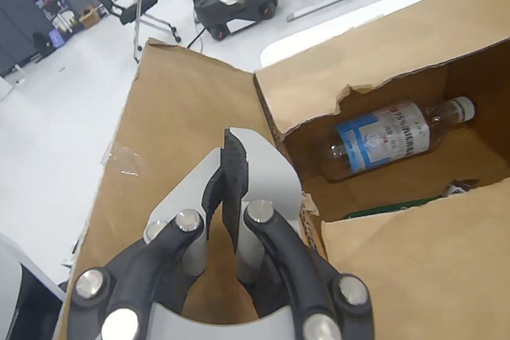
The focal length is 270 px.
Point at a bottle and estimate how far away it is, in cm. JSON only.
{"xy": [384, 136], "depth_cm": 29.9}
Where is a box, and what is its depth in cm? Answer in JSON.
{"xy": [480, 285], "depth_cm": 12.6}
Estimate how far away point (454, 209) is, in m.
0.164
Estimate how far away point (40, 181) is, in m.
1.916
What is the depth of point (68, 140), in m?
2.150
